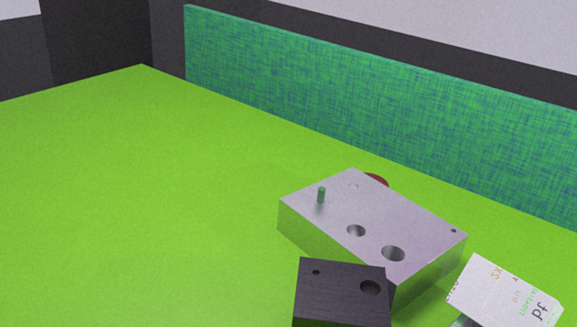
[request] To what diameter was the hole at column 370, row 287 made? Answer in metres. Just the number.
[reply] 0.019
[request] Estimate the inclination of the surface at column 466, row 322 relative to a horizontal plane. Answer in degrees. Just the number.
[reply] 0
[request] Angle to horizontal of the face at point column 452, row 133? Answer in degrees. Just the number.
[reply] 90
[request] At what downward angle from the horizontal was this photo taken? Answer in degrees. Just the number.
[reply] 31
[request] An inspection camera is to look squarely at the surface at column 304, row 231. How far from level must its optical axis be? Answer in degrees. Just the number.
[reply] 0
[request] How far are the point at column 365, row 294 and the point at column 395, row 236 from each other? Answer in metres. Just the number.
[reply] 0.118
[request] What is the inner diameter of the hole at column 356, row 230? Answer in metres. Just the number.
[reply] 0.022
